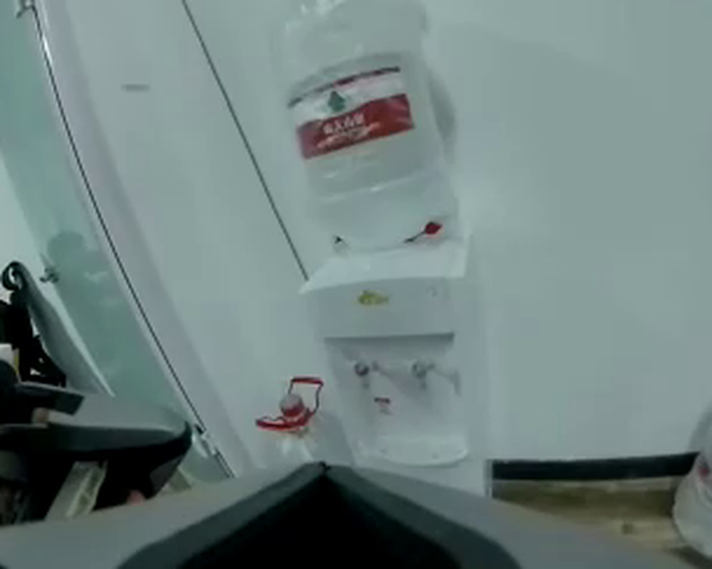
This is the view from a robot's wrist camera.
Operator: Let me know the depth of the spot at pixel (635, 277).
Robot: Close to 638 mm.
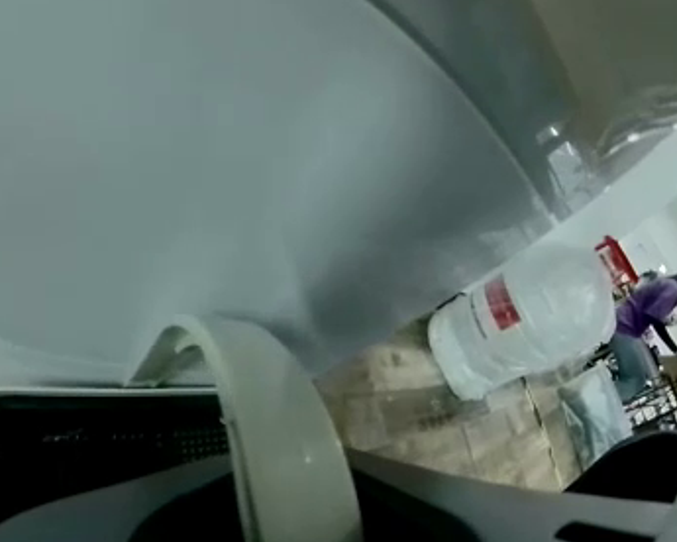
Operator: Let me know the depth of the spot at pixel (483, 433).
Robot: Close to 690 mm.
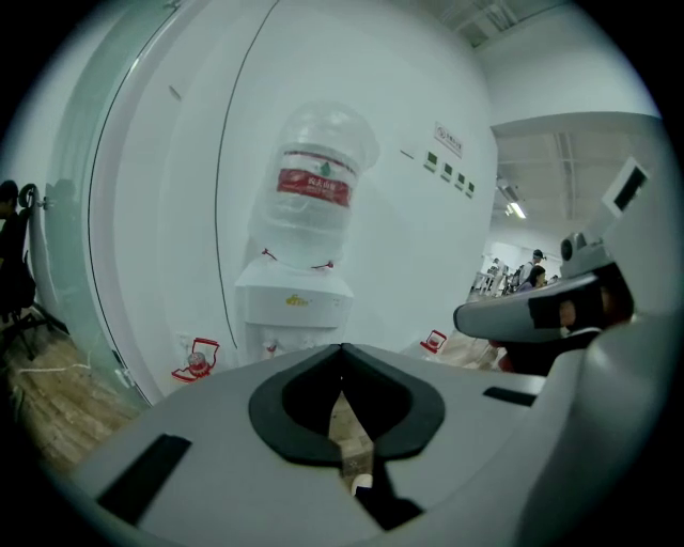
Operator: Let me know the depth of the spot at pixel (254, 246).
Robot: Close to 530 mm.
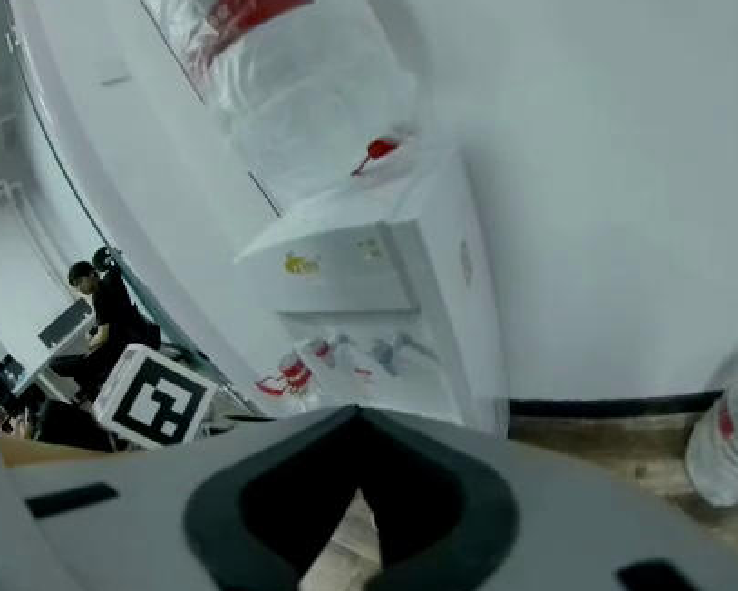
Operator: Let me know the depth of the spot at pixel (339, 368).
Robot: Close to 481 mm.
